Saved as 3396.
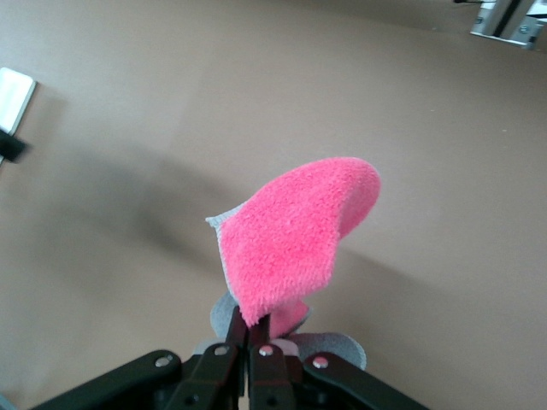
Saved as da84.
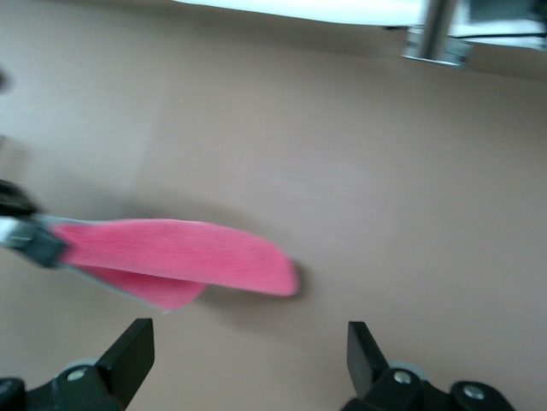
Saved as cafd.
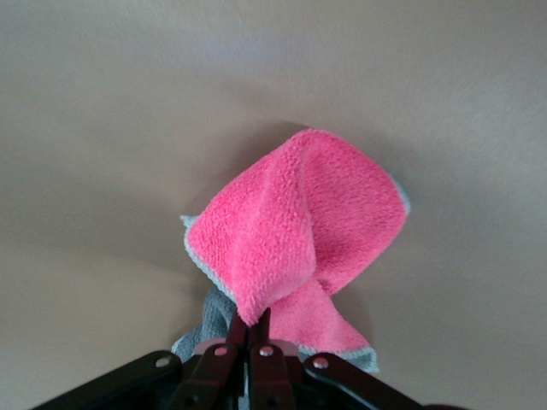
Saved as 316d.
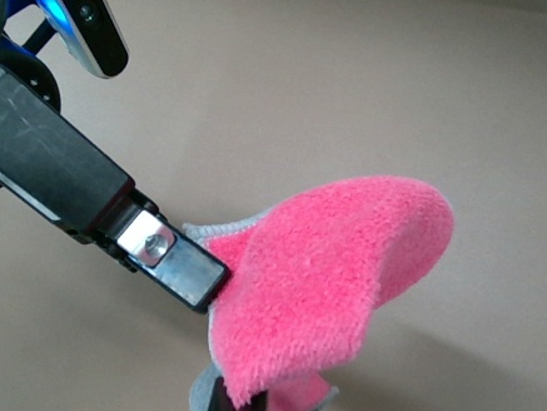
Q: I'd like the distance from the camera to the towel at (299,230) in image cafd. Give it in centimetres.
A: around 14.7 cm
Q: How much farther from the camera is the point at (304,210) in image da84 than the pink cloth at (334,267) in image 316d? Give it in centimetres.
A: 36.1 cm
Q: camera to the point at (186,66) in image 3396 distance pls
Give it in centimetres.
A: around 62.9 cm
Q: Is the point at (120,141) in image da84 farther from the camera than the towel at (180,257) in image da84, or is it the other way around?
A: the point at (120,141) in image da84
